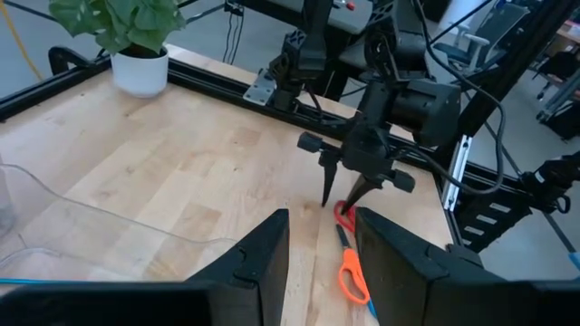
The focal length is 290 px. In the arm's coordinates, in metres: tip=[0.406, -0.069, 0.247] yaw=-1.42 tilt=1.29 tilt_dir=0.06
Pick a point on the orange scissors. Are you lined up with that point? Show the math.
Orange scissors: at (351, 265)
Where the gripper would land if it went straight down: below the picture
Error right in the picture ≈ 0.142 m
Error up in the picture ≈ 0.156 m
Picture right, in the arm's axes = (cos(yaw), sin(yaw)) = (cos(-1.42), sin(-1.42)) = (0.150, -0.989)
Picture up, in the arm's axes = (-sin(yaw), cos(yaw)) = (0.989, 0.150)
Move = error right * picture right + error up * picture up = 0.142 * (0.150, -0.989) + 0.156 * (0.989, 0.150) = (0.176, -0.117) m
Target = tip + move = (0.406, -0.069) + (0.176, -0.117) = (0.582, -0.186) m
Distance to move = sqrt(0.176^2 + (-0.117)^2) = 0.211 m
Lined up (within 0.02 m)? 0.211 >= 0.02, so no
